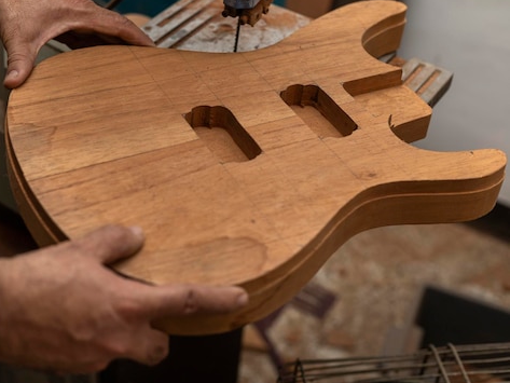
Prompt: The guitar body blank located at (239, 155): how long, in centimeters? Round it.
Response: I make the guitar body blank located at (239, 155) about 42 cm.

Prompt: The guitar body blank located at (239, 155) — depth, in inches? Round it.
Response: That's 37 in.

